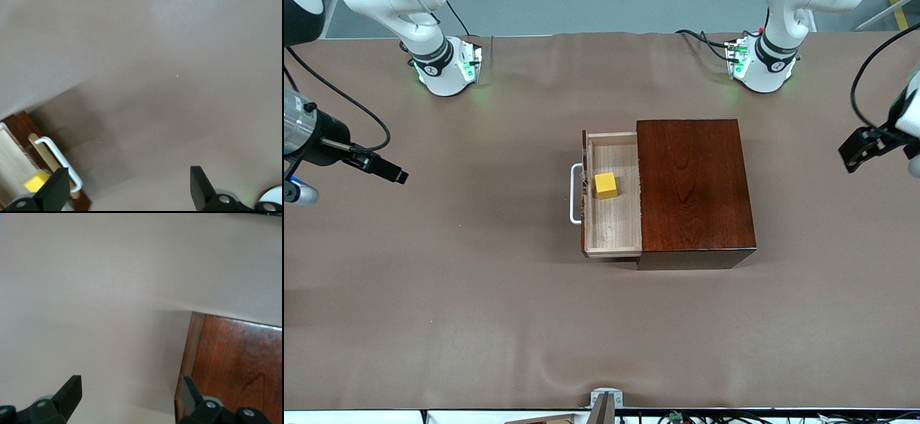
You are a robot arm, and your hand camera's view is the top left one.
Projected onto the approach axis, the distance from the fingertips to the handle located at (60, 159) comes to 13.0 inches.
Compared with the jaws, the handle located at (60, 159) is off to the left.
